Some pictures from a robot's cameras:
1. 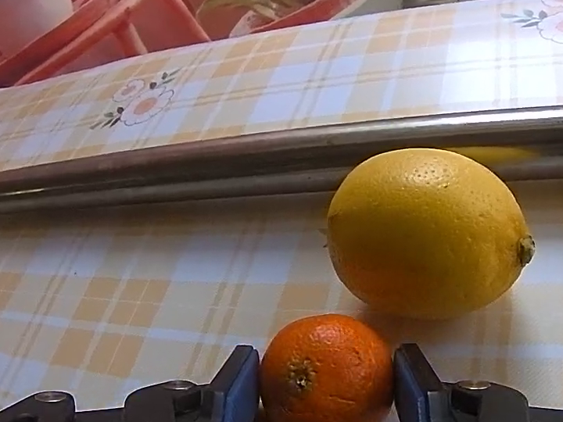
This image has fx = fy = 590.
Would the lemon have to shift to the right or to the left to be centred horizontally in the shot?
Left.
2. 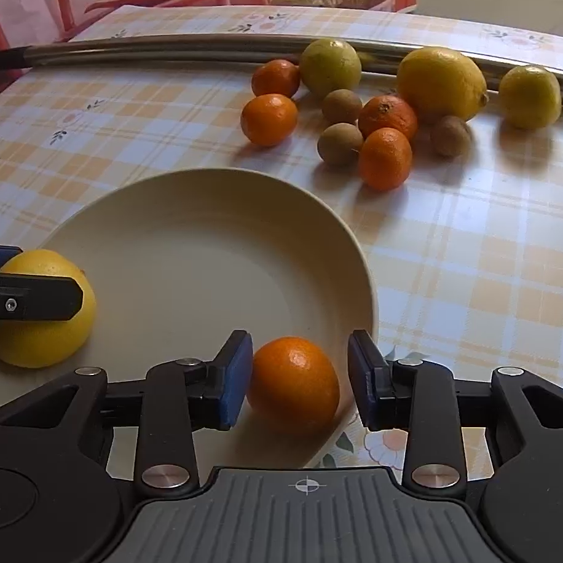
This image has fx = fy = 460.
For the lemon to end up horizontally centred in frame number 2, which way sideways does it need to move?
Left.
